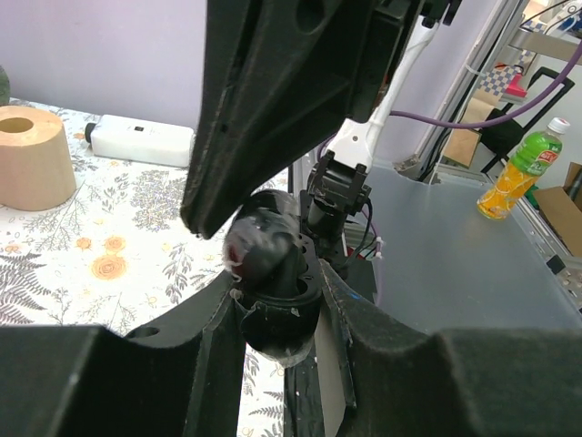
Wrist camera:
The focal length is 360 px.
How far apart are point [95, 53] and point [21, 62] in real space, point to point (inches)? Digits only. 6.1
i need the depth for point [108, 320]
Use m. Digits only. 0.405
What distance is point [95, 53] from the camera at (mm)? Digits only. 675
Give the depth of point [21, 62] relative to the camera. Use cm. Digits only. 69.0
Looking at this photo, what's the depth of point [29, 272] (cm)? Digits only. 42.7
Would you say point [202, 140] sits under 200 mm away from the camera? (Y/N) Y.
